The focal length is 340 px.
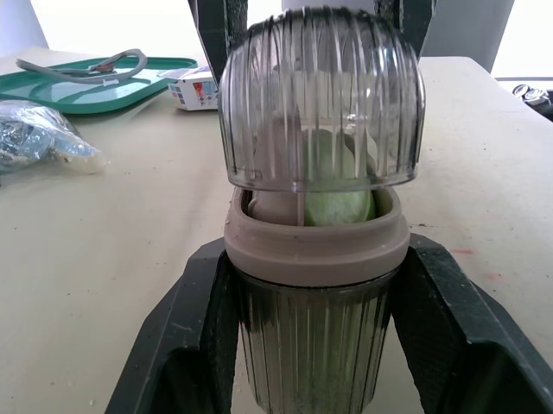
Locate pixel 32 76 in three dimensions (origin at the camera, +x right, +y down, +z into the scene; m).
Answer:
(-0.331, -0.176, 0.449)

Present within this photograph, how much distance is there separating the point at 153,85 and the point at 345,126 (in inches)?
15.94

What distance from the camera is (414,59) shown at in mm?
67

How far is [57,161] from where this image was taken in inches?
10.97

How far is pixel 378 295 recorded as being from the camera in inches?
2.85

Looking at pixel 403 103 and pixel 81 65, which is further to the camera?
pixel 81 65

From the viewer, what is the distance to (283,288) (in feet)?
0.221

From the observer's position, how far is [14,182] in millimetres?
262

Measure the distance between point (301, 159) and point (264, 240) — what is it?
0.68 inches

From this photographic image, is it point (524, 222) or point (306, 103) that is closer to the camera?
point (306, 103)

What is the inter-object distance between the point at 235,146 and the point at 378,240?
0.034 meters

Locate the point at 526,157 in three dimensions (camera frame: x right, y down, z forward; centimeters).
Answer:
(19.7, -4.0, 26.7)

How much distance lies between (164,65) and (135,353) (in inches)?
21.62

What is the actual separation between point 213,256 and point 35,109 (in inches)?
11.76

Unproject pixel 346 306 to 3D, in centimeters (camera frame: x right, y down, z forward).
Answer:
(1.4, 2.0, 6.9)

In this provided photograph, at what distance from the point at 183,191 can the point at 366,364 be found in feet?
0.619

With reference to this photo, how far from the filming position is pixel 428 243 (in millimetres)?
75

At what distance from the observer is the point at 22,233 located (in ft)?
0.693

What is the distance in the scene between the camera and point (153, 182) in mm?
254

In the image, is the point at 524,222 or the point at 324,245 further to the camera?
the point at 524,222

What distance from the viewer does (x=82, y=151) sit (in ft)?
0.889

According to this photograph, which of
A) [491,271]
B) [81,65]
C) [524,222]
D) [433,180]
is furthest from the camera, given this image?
[81,65]

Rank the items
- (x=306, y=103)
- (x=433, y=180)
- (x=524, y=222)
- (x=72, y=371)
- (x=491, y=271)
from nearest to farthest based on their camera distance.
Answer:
(x=306, y=103) < (x=72, y=371) < (x=491, y=271) < (x=524, y=222) < (x=433, y=180)
